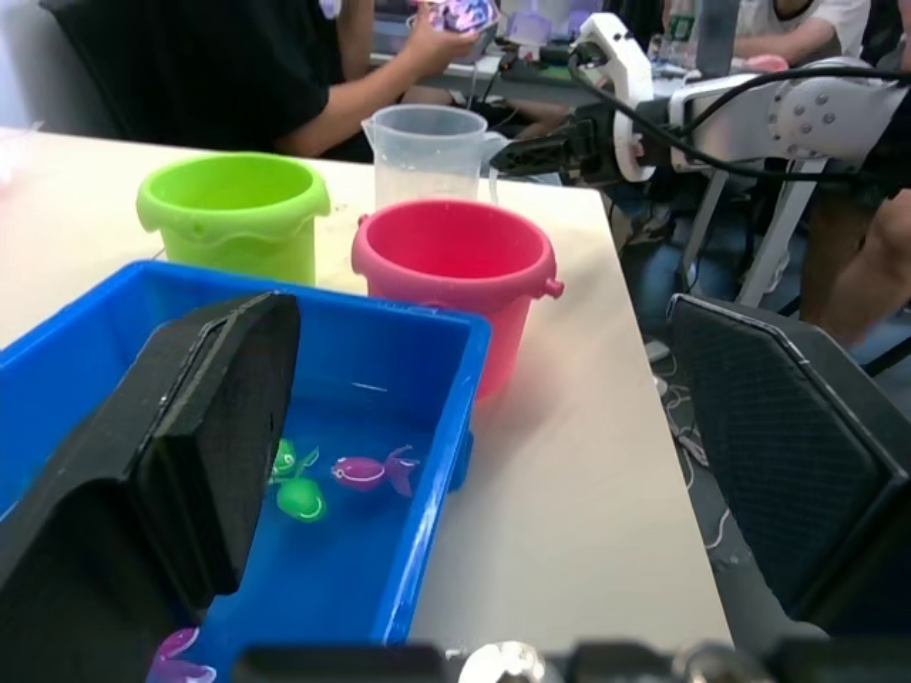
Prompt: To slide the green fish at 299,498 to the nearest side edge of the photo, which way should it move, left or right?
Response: Left.

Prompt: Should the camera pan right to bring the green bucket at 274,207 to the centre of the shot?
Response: No.

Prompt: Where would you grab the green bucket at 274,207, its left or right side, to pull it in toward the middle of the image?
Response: Right.

